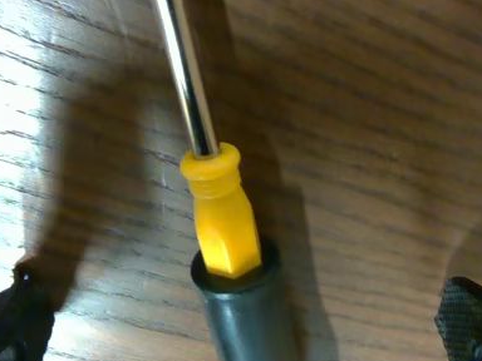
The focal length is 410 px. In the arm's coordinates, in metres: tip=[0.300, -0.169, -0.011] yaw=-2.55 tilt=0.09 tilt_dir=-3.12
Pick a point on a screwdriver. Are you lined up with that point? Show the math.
Screwdriver: at (237, 281)
Going straight down, the gripper lands at: (240, 311)
Gap right in the picture ≈ -0.001 m
Gap up in the picture ≈ 0.020 m
Picture right, in the arm's axes = (cos(yaw), sin(yaw)) = (cos(-2.55), sin(-2.55)) = (-0.830, -0.558)
Picture up, in the arm's axes = (-sin(yaw), cos(yaw)) = (0.558, -0.830)
Move = gap right × picture right + gap up × picture up = -0.001 × (-0.830, -0.558) + 0.020 × (0.558, -0.830) = (0.012, -0.016) m
New position = tip + move = (0.300, -0.169) + (0.012, -0.016) = (0.312, -0.185) m
Distance to move = √(0.012² + (-0.016)²) = 0.02000 m
Lined up (within 0.02 m)? 0.02000 ≥ 0.02, so no
